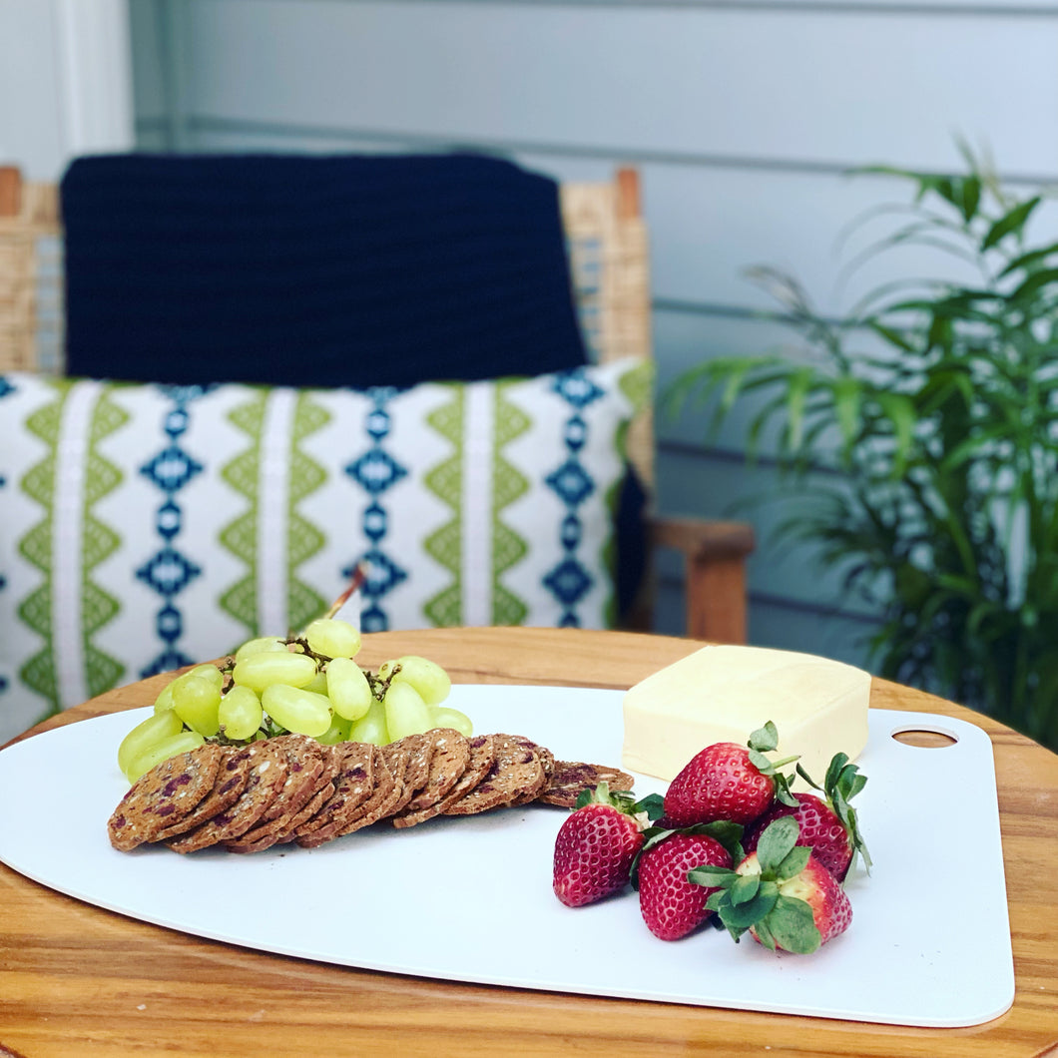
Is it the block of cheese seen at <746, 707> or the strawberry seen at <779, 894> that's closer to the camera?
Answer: The strawberry
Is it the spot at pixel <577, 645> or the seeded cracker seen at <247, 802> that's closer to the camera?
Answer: The seeded cracker seen at <247, 802>
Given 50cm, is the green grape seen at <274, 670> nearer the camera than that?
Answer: No
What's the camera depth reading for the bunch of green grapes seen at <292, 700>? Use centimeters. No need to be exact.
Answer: 76cm
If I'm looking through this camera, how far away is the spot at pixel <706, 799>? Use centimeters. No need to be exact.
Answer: 68cm
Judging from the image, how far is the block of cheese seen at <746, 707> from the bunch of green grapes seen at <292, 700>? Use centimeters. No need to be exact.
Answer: 17cm
